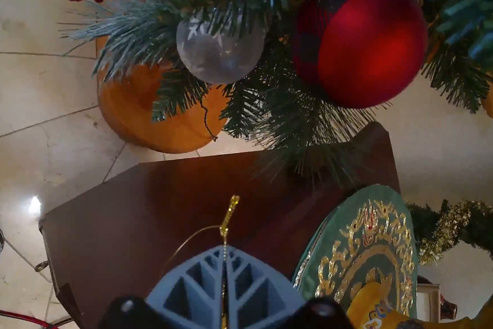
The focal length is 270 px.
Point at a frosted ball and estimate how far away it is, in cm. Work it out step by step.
Location: (219, 51)
Edges: (177, 50), (261, 55)
Apparent span = sqrt((261 - 177)^2 + (55 - 50)^2) = 84 px
Actual span: about 7.4 cm
Depth = focal length * actual span / apparent span = 270 * 7.4 / 84 = 23.8 cm
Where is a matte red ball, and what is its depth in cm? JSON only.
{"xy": [364, 43], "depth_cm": 13.0}
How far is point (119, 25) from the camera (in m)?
0.26
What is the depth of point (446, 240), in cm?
69.8
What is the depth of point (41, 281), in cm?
65.2
